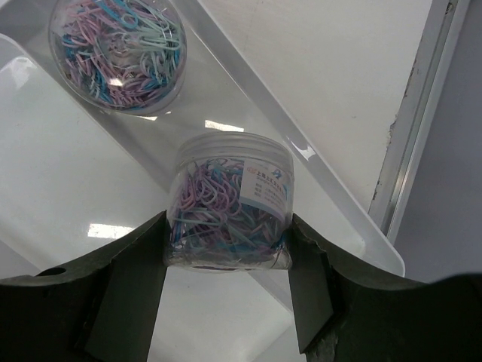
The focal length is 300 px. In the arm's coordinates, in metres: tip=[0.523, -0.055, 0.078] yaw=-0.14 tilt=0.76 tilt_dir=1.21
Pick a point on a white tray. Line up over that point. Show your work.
White tray: at (74, 191)
Where the gripper would land: (228, 218)
Error right in the image ~ -0.089 m
Error up in the image ~ 0.007 m
Image right, in the arm's axes = (cos(yaw), sin(yaw)) = (cos(-0.14), sin(-0.14)) = (0.990, -0.140)
Image up, in the arm's axes = (-sin(yaw), cos(yaw)) = (0.140, 0.990)
Move = error right * image right + error up * image up = -0.089 * (0.990, -0.140) + 0.007 * (0.140, 0.990) = (-0.087, 0.019) m
Target = tip + move = (0.523, -0.055) + (-0.087, 0.019) = (0.436, -0.036) m
Distance to move = sqrt((-0.087)**2 + 0.019**2) = 0.089 m
Lined up already (within 0.02 m)? 0.089 >= 0.02, so no
